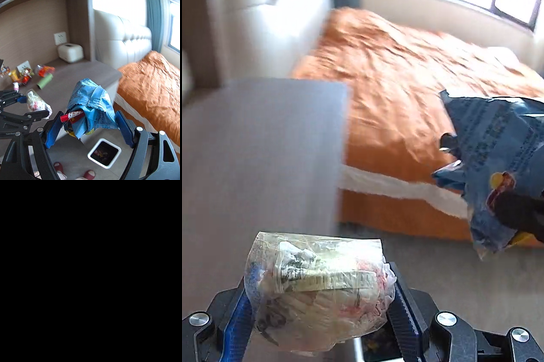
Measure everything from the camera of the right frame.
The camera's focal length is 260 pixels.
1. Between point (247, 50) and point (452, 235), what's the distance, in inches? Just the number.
38.7
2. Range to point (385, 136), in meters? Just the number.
0.779
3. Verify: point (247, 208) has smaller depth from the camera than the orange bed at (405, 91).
yes
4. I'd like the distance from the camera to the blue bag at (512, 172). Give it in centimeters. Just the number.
11.6
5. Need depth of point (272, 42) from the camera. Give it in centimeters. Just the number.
62.8
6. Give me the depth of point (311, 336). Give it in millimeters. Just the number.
87
